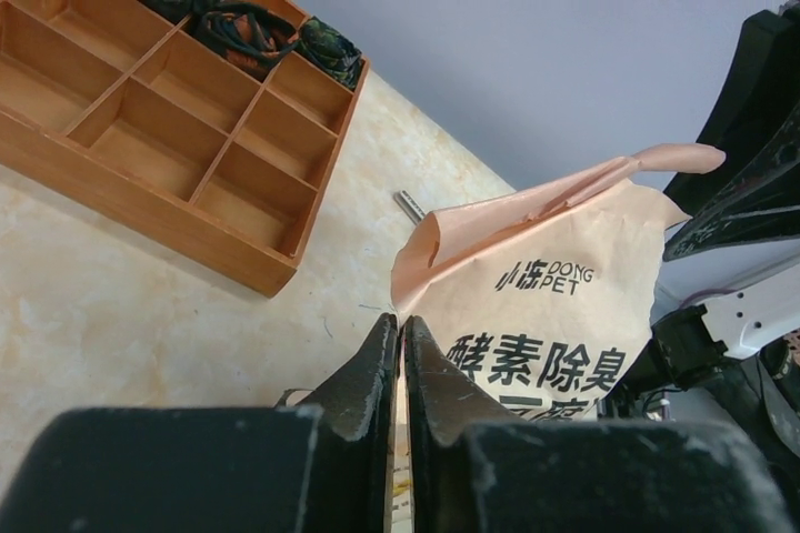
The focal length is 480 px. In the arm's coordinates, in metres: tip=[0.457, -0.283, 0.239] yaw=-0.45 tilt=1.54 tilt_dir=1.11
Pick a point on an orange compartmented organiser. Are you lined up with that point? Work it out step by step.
Orange compartmented organiser: pixel (77, 88)
Spot straight below the gripper: (215, 486)
Error right in the image ≈ -0.177 m
Error up in the image ≈ 0.258 m
Image right, in the arm's axes = (cos(yaw), sin(yaw)) = (cos(-0.45), sin(-0.45)) = (0.900, -0.435)
Image up, in the arm's axes = (-sin(yaw), cos(yaw)) = (0.435, 0.900)
Move = error right × image right + error up × image up = -0.177 × (0.900, -0.435) + 0.258 × (0.435, 0.900) = (-0.047, 0.309) m
Target = tip + move = (0.457, -0.283) + (-0.047, 0.309) = (0.410, 0.026) m
Distance to move = √((-0.047)² + 0.309²) = 0.313 m
Lined up (within 0.02 m)? 0.313 ≥ 0.02, so no
